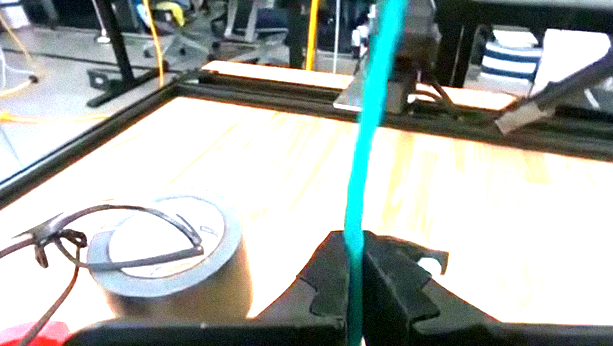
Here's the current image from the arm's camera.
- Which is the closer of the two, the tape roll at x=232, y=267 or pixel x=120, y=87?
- The tape roll at x=232, y=267
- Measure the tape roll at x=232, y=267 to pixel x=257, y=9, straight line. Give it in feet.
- 8.7 feet
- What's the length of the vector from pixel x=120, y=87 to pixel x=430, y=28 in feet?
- 9.4 feet
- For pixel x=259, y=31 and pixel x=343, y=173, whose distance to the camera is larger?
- Pixel x=259, y=31
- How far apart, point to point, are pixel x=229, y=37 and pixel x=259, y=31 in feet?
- 0.8 feet
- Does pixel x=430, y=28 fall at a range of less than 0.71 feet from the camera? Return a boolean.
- False
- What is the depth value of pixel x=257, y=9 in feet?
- 8.5 feet
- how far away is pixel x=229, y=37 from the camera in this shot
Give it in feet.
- 9.1 feet
